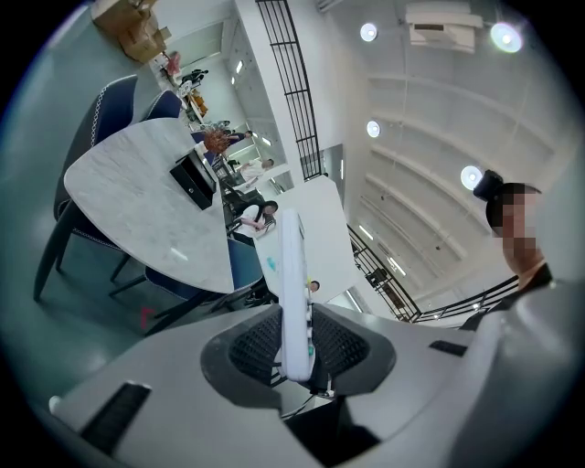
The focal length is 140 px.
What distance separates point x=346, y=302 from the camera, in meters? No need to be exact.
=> 3.8
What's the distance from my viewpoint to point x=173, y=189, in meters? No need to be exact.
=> 0.4
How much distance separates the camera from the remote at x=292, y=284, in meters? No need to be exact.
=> 0.1
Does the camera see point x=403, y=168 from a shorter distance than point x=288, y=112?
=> No
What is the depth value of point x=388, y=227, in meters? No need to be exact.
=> 5.3
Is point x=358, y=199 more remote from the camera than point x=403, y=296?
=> Yes
